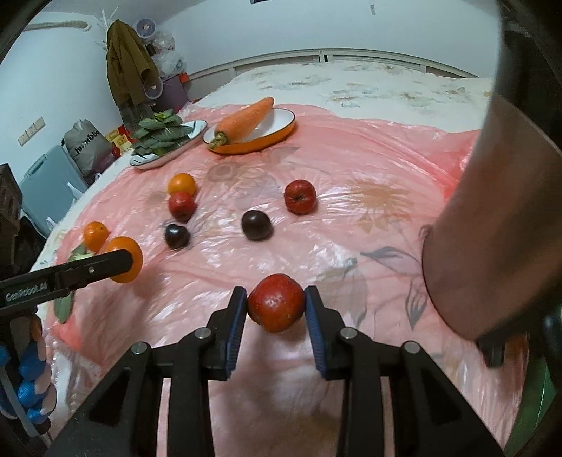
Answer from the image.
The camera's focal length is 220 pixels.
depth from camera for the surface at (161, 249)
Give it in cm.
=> about 21.0 cm
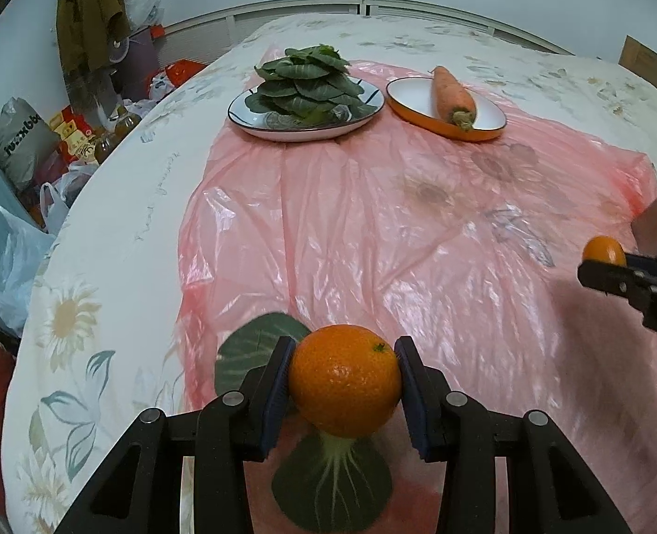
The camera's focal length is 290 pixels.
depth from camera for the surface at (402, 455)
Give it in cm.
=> about 12.5 cm
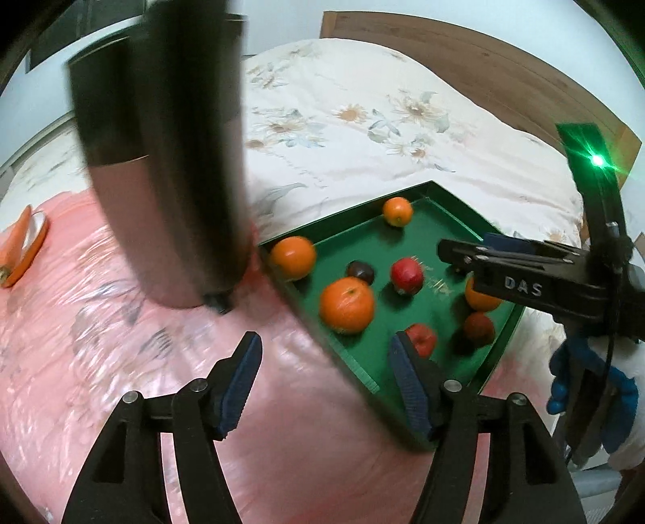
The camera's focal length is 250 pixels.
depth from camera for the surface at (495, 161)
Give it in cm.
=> about 44.9 cm
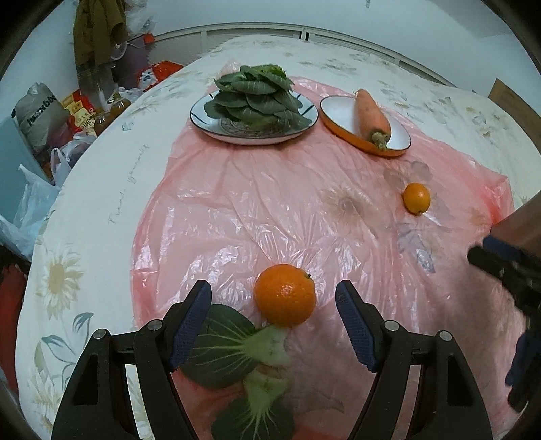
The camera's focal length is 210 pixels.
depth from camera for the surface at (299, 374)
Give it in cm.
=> about 12.3 cm
